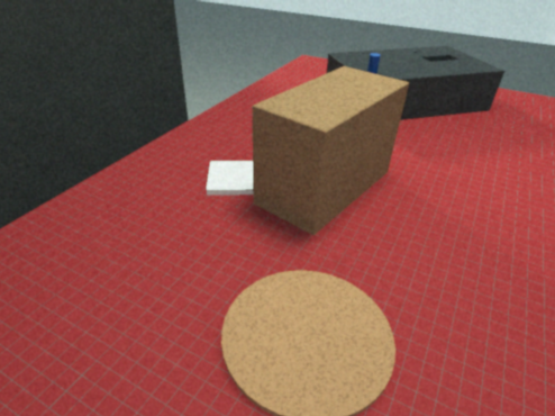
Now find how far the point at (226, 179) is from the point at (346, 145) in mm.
126
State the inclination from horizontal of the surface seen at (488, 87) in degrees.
90
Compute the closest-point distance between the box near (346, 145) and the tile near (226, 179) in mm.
4
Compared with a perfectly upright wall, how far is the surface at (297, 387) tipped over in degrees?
90
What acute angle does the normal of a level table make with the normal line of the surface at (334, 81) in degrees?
0
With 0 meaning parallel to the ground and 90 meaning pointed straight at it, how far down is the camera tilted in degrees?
37
